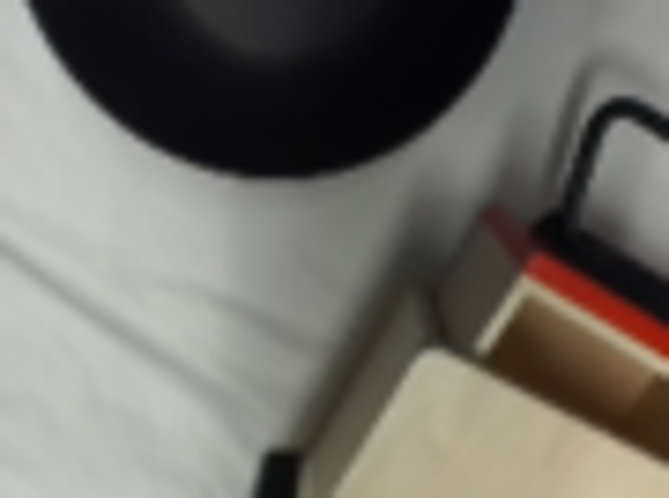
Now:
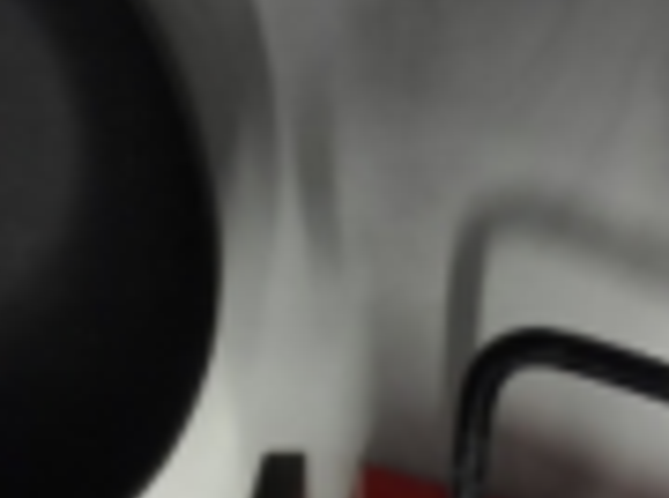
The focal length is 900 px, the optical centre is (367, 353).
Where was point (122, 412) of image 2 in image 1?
[398, 107]
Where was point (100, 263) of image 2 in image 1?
[383, 37]
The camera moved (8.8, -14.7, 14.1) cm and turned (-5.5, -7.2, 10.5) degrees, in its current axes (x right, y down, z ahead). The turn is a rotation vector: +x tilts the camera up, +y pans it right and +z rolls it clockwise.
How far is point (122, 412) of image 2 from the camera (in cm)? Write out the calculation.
Same point in image 1: (398, 107)
Lens distortion: small
With the camera's turn undone = (398, 107) rotated by (5.5, 7.2, -10.5) degrees = (459, -3)
Parallax in y = -3 - 412 = -415 px
Pixels from centre = -3 - 353 = -356 px
Depth = (focal length * move down - pixels from centre * move ahead) / parallax = (900 * (-14.7) - (-356) * 14.1) / (-415) = (-13230 - (-5019.6)) / (-415) = -8210.4 / (-415) = 19.8 cm
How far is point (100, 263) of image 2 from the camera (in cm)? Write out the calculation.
Same point in image 1: (383, 37)
Lens distortion: small
With the camera's turn undone = (383, 37) rotated by (5.5, 7.2, -10.5) degrees = (430, -74)
Parallax in y = -74 - 263 = -337 px
Pixels from centre = -74 - 353 = -427 px
Depth = (focal length * move down - pixels from centre * move ahead) / parallax = (900 * (-14.7) - (-427) * 14.1) / (-337) = (-13230 - (-6020.7)) / (-337) = -7209.3 / (-337) = 21.4 cm
